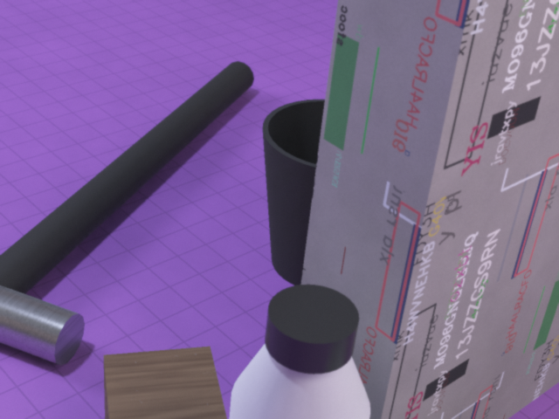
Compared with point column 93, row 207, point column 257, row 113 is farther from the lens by 17 centimeters.
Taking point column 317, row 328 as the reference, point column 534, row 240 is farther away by 8 centimeters.
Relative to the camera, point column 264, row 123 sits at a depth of 50 centimeters.
